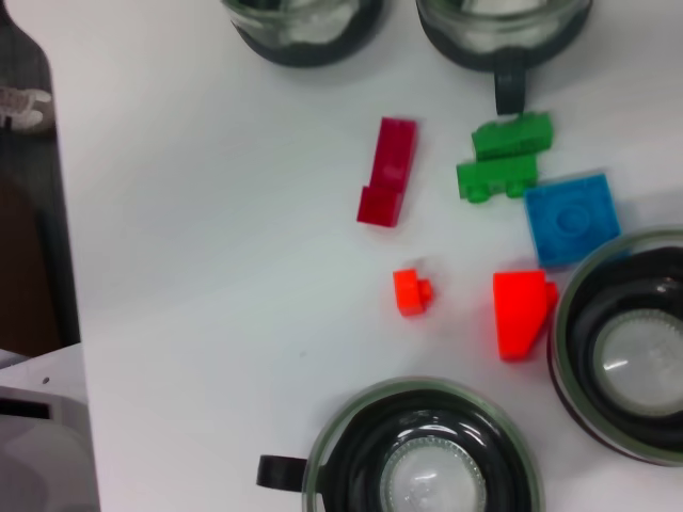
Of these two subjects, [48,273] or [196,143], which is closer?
[196,143]

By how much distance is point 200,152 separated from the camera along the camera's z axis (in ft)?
1.066

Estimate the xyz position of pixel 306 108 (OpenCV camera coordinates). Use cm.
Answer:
(-2.0, -7.4, 31.9)

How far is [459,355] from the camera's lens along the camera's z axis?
26.9 cm

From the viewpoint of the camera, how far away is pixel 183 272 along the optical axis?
12.10 inches

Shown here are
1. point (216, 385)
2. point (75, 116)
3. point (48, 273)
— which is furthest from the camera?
point (48, 273)

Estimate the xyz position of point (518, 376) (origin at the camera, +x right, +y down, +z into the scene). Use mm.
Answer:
(69, 47, 262)

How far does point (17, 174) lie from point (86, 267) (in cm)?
124.1

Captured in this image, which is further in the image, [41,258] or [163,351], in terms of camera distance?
[41,258]

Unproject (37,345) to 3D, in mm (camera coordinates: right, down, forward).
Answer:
(-539, 150, 1135)

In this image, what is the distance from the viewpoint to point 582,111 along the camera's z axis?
0.288 m

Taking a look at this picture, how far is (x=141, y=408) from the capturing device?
11.50 inches

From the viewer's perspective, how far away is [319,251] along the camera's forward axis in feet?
0.970

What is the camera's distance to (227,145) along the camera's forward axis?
1.059 feet

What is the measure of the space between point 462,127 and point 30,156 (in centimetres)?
134.1

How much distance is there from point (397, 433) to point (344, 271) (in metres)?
0.076

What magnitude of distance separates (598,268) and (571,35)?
0.113m

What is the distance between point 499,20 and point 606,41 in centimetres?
6.8

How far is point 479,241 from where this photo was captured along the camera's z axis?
0.281 metres

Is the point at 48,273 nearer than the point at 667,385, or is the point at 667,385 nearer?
the point at 667,385

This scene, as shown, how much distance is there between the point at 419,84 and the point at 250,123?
0.086m

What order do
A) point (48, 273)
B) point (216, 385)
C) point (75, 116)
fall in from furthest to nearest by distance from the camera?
point (48, 273), point (75, 116), point (216, 385)

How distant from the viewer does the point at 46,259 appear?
51.93 inches
